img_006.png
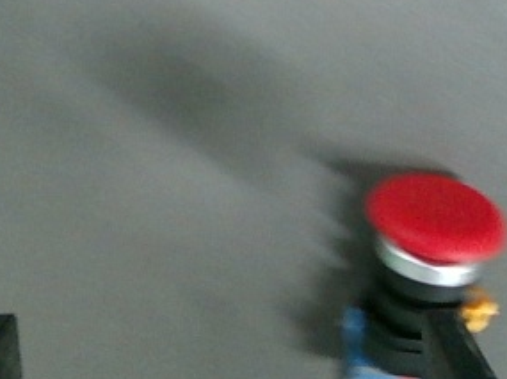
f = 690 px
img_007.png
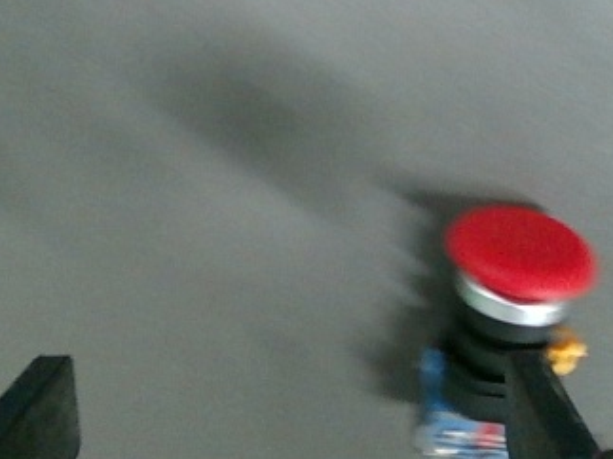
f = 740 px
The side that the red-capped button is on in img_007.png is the right.
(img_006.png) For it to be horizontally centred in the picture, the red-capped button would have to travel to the left.
